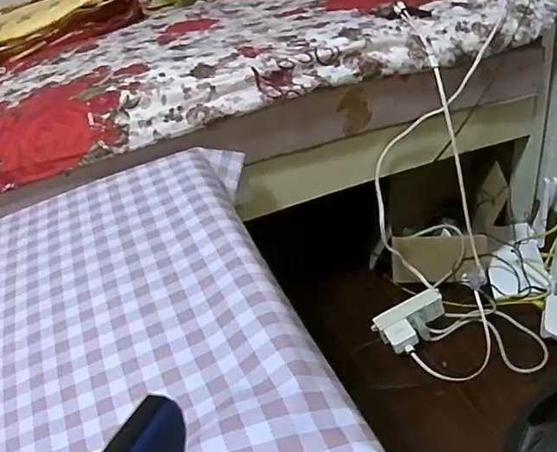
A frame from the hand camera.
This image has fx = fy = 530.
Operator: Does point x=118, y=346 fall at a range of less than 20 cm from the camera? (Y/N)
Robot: N.
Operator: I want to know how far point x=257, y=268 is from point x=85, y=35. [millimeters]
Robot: 1022
